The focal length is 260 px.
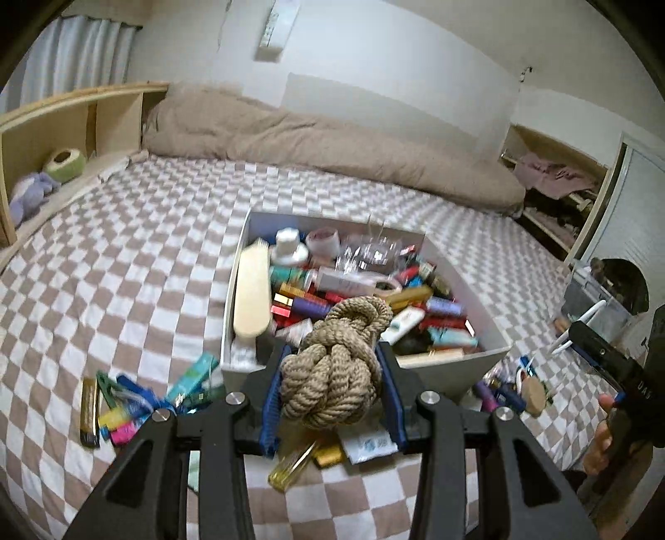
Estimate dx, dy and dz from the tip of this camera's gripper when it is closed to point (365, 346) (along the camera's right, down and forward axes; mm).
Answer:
(15, -10, -30)

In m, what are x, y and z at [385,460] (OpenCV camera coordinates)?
(0.059, 0.186, 0.220)

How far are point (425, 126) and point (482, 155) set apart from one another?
48.7 cm

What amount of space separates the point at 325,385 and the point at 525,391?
1.291 ft

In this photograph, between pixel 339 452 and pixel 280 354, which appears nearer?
pixel 280 354

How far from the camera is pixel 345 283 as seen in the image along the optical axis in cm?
27.3

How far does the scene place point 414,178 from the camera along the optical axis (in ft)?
3.247

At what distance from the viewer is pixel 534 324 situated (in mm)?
487

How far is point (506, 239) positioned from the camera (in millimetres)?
918

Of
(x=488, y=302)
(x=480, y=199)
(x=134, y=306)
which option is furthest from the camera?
(x=480, y=199)

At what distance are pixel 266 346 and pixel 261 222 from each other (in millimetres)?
228

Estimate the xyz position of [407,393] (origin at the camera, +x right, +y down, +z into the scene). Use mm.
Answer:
(26, 36, 78)

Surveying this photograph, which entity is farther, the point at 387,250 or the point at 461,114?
the point at 461,114

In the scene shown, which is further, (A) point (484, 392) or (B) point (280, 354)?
(A) point (484, 392)

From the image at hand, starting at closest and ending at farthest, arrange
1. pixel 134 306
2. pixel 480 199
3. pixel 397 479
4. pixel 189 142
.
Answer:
pixel 397 479 → pixel 134 306 → pixel 189 142 → pixel 480 199

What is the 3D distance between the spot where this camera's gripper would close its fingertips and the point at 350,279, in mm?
151

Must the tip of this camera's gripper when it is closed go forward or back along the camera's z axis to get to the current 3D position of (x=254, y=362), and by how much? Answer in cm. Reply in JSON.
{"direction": "forward", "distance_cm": 7.3}

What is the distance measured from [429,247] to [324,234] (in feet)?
0.629

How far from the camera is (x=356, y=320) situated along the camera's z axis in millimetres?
126

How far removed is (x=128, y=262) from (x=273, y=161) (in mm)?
702

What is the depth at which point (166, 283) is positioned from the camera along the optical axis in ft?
1.103

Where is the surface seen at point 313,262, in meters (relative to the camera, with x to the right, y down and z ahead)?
(-0.021, -0.027, 0.314)

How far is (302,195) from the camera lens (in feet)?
2.311

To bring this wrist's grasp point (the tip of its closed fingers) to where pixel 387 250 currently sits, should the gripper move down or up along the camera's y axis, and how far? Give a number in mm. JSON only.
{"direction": "up", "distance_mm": 81}

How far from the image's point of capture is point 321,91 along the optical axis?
0.975 metres

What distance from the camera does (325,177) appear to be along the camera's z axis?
0.892 metres

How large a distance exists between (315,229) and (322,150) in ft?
2.267
